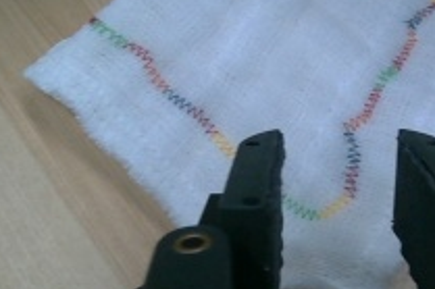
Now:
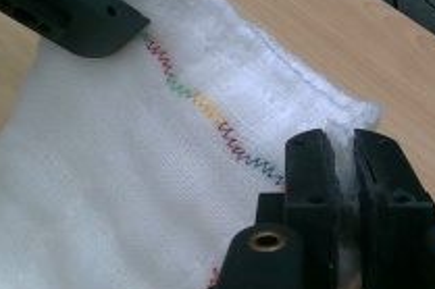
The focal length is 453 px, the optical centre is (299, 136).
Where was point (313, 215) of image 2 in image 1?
on the gripper
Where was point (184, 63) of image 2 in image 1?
out of view
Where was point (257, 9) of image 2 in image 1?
out of view
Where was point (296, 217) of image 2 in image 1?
on the gripper
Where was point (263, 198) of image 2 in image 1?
on the gripper
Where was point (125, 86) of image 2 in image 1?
out of view
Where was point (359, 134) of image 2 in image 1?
on the gripper
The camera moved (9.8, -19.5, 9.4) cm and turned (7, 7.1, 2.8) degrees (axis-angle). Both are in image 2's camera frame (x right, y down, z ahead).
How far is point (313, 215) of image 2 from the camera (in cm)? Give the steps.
In image 1: it moves with the camera, so can't triangulate
Estimated depth ≈ 7.5 cm
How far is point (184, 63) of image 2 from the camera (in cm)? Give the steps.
In image 1: out of view, so can't triangulate
Estimated depth ≈ 12.4 cm
